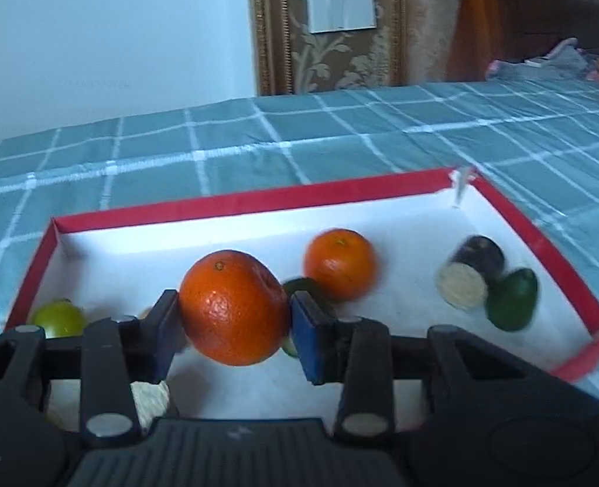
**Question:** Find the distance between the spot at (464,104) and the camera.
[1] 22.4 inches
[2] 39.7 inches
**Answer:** 1

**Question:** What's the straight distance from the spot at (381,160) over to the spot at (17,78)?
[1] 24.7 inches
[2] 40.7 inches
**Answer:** 1

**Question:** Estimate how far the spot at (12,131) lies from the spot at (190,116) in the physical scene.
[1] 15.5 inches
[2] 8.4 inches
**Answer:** 1

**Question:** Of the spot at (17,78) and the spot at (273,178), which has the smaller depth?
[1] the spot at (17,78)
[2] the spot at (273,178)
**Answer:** 2

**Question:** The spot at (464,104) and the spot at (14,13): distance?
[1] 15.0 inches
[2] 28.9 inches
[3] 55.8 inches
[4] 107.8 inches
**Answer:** 2

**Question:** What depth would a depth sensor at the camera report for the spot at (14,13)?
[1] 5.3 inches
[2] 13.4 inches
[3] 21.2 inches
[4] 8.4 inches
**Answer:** 3

